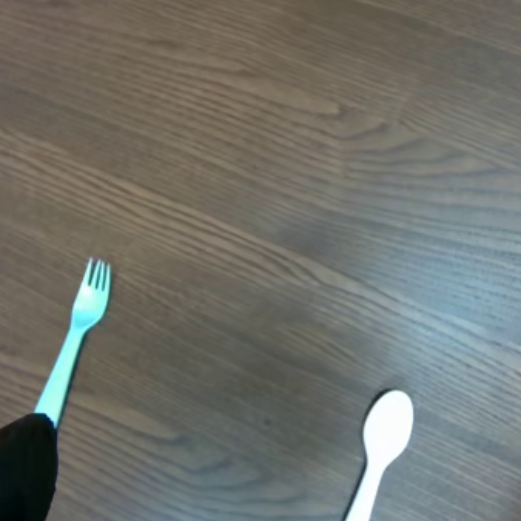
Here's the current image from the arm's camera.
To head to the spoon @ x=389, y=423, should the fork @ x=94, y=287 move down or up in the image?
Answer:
down
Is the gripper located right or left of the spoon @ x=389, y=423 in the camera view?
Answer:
left
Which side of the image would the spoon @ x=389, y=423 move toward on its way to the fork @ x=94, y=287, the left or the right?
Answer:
left
